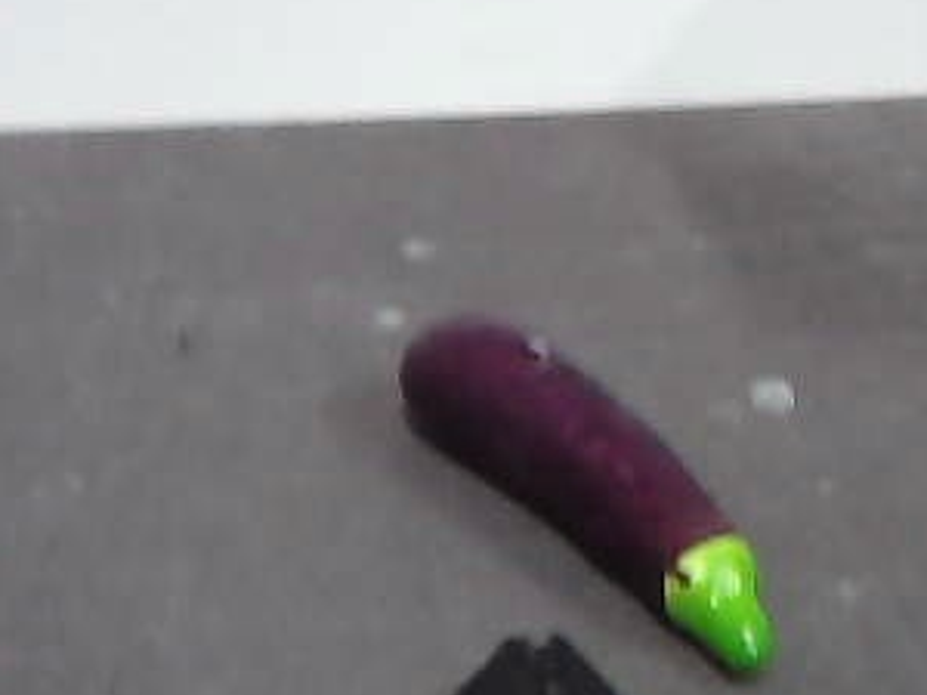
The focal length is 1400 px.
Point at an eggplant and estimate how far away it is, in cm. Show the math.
Pixel: (486, 384)
Endpoints: (565, 533), (648, 425)
Apparent size = sqrt((648 - 565)^2 + (533 - 425)^2) = 136 px
True size ≈ 3.8 cm
Distance from the camera = focal length * true size / apparent size = 1400 * 3.8 / 136 = 39.1 cm
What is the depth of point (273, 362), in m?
0.500
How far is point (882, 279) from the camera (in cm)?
56.6
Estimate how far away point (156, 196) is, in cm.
65.0
